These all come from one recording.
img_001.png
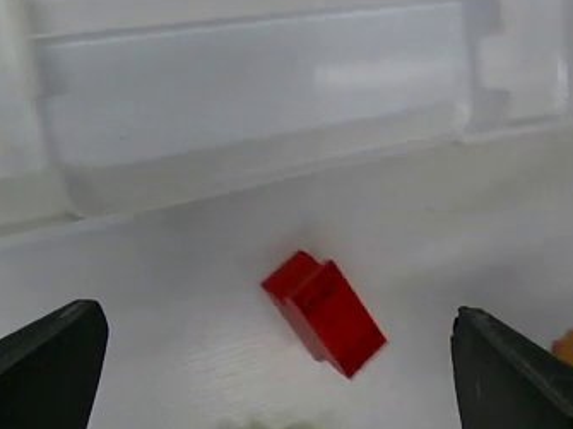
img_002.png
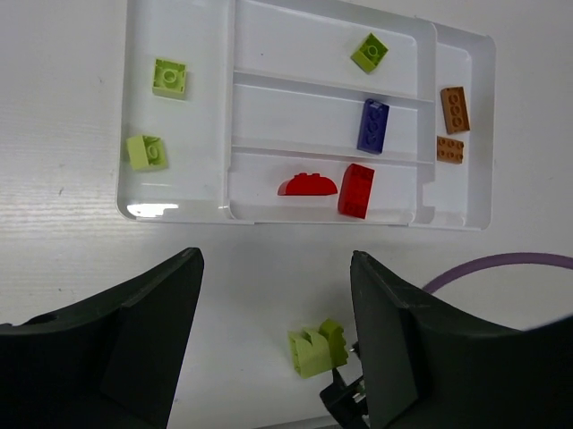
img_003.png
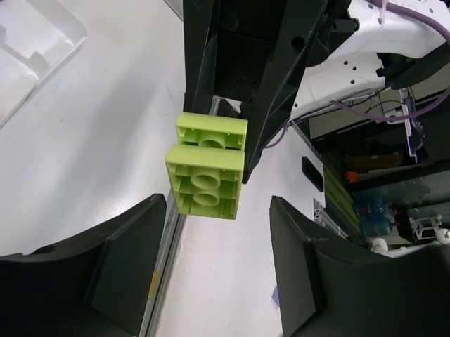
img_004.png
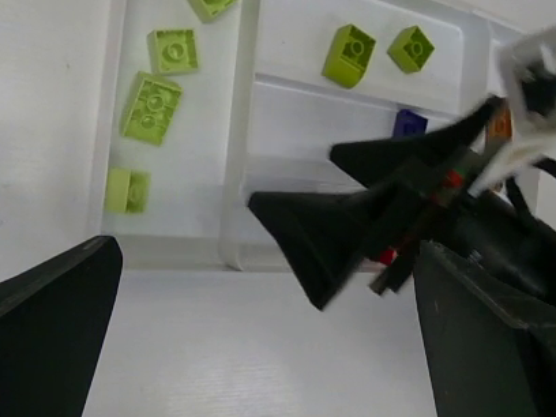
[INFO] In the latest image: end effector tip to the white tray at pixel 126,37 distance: 30.9 centimetres
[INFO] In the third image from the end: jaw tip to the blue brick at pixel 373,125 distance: 35.0 centimetres
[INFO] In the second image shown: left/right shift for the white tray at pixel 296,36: right 1.4 centimetres
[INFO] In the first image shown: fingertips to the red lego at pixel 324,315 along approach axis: 11.6 centimetres
